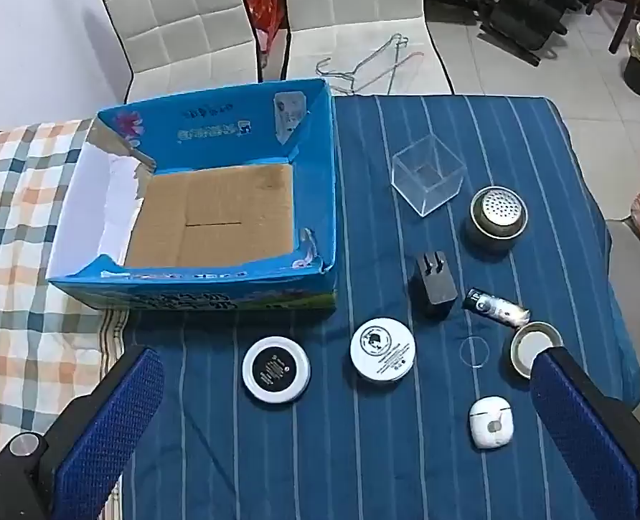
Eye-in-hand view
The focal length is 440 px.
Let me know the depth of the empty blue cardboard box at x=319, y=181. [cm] 48.1 cm
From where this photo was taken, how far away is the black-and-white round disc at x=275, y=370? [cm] 45.7 cm
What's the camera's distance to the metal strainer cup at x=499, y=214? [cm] 46.5 cm
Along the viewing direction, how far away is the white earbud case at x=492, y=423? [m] 0.407 m
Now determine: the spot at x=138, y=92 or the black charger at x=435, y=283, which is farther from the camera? The spot at x=138, y=92
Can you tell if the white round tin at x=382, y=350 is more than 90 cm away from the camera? No
